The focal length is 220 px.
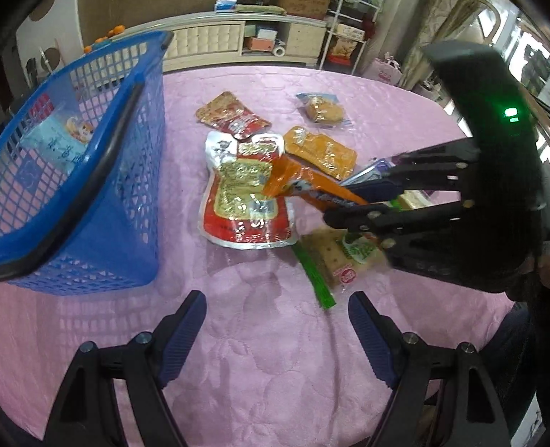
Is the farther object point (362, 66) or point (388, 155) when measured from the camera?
point (362, 66)

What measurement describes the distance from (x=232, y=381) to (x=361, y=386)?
0.100 metres

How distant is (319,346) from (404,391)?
0.109m

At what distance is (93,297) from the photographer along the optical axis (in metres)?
0.129

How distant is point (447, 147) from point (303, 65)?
1.686 metres

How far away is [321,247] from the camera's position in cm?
17.6

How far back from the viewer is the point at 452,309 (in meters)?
0.175

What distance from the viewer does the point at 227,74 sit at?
0.325 meters

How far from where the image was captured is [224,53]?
1.103m

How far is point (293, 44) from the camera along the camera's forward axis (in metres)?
1.164

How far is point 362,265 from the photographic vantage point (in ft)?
0.552

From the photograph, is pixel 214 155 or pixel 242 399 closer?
pixel 242 399

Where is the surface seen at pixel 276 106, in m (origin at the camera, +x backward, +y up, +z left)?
(-0.287, 0.170, -0.003)

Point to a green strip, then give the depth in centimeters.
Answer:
(316, 276), 16.8 centimeters

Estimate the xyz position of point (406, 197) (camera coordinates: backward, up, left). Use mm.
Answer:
(-217, 31, -149)

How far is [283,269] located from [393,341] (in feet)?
0.367

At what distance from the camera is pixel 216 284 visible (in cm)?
15.7

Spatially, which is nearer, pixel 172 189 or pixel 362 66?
pixel 172 189

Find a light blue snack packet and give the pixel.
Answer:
[57, 140]
